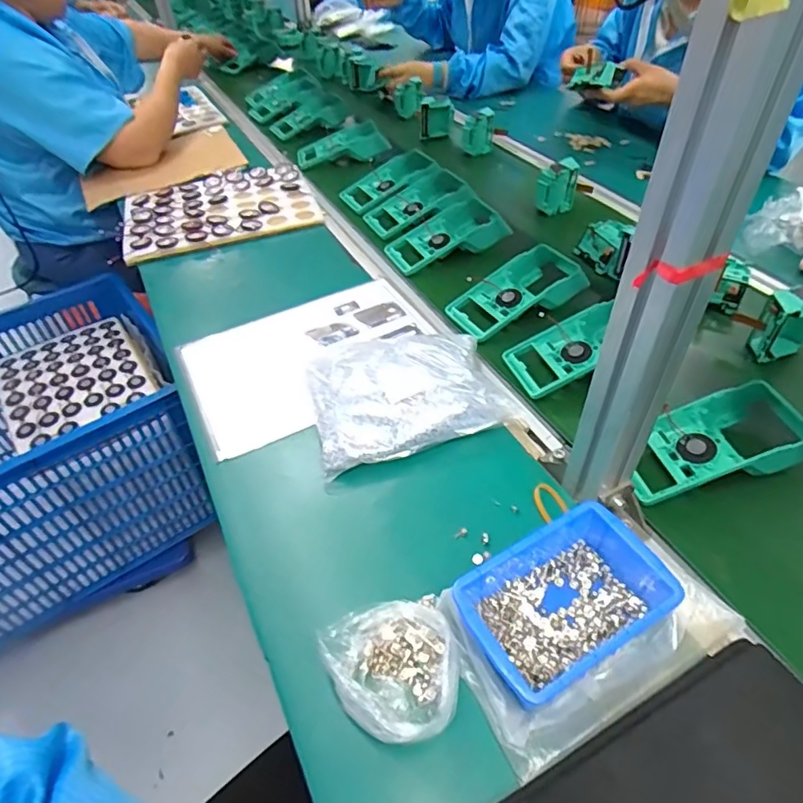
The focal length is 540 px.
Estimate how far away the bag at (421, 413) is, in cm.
59.8
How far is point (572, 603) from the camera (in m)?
0.39
